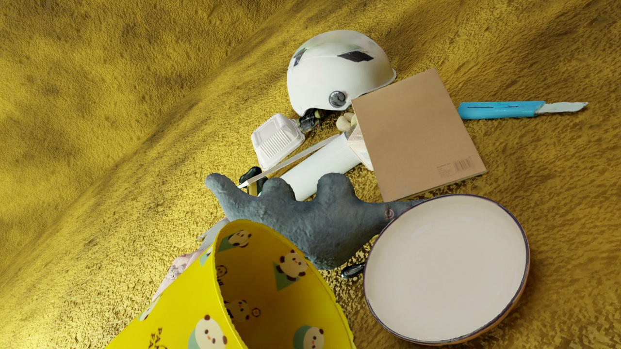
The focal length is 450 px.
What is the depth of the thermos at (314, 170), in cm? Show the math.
Opposite edges: (292, 188), (351, 149)
True size across the view ≈ 13.8 cm
Size in pixels = √((351 - 292)² + (188 - 149)²) = 71 px
Depth = focal length × true size / size in pixels = 450 × 13.8 / 71 = 87.5 cm
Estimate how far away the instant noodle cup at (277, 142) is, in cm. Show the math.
Opposite edges: (256, 154), (296, 122)
True size across the view ≈ 13.2 cm
Size in pixels = √((296 - 256)² + (154 - 122)²) = 51 px
Depth = focal length × true size / size in pixels = 450 × 13.2 / 51 = 116.5 cm
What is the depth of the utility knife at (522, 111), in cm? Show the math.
Opposite edges: (457, 111), (587, 105)
True size across the view ≈ 19.5 cm
Size in pixels = √((587 - 457)² + (111 - 105)²) = 130 px
Depth = focal length × true size / size in pixels = 450 × 19.5 / 130 = 67.5 cm
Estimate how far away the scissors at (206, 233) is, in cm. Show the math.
Opposite edges: (248, 190), (201, 239)
True size across the view ≈ 15.7 cm
Size in pixels = √((248 - 201)² + (239 - 190)²) = 68 px
Depth = focal length × true size / size in pixels = 450 × 15.7 / 68 = 103.9 cm
